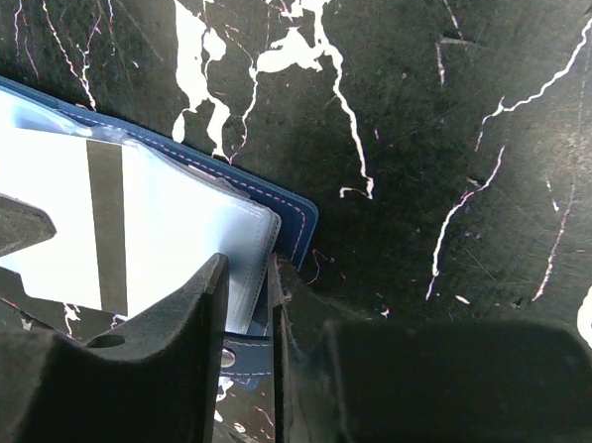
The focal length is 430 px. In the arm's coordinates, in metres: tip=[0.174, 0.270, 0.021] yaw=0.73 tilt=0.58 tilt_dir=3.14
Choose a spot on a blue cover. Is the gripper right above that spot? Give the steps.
Blue cover: pixel (295, 209)
Going straight down, the gripper lands at: (249, 258)
Error right in the image ≈ 0.014 m
Error up in the image ≈ 0.021 m
Image right, in the arm's axes = (cos(yaw), sin(yaw)) = (cos(0.73), sin(0.73)) = (0.745, 0.667)
Image up, in the arm's axes = (-sin(yaw), cos(yaw)) = (-0.667, 0.745)
Move = error right * image right + error up * image up = 0.014 * (0.745, 0.667) + 0.021 * (-0.667, 0.745) = (-0.004, 0.025) m
Target = tip + move = (0.174, 0.270) + (-0.004, 0.025) = (0.170, 0.295) m
Length of the move = sqrt((-0.004)^2 + 0.025^2) = 0.025 m
Lined up (within 0.02 m)? 0.025 >= 0.02, so no
